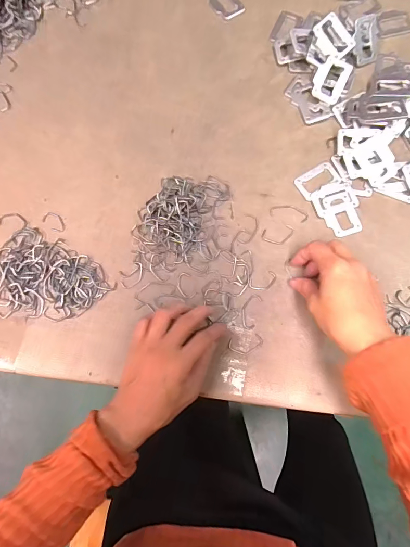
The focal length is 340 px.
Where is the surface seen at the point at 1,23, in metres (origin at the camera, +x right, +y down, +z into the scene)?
(-0.266, -0.327, 0.460)

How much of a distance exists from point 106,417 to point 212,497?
234 mm

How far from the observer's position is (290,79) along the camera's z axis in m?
0.444

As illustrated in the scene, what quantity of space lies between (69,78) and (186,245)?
0.275 m

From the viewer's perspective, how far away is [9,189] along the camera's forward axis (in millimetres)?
410

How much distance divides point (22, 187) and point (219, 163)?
23.6cm

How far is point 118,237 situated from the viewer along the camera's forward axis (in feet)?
1.318

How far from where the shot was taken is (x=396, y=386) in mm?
255

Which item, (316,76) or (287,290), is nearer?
(287,290)

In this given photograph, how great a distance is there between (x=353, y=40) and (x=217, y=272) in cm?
34.1

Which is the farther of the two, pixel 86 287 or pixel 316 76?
pixel 316 76

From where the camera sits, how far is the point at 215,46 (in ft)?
1.537

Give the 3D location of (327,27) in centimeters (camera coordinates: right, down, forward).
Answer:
(15.2, -30.5, 42.6)

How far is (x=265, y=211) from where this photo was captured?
40.9cm

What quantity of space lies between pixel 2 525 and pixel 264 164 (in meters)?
0.437

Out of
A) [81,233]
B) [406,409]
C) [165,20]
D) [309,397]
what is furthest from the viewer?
[165,20]

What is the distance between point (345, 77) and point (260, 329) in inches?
12.85

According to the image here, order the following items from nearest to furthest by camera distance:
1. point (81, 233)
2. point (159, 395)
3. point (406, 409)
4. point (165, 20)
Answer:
1. point (406, 409)
2. point (159, 395)
3. point (81, 233)
4. point (165, 20)

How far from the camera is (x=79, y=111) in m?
0.442

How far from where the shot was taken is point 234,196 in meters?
0.411

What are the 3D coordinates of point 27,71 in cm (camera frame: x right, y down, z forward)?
(-22.9, -26.2, 45.3)

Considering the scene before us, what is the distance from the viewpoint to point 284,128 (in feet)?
1.409

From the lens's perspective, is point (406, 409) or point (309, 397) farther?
point (309, 397)
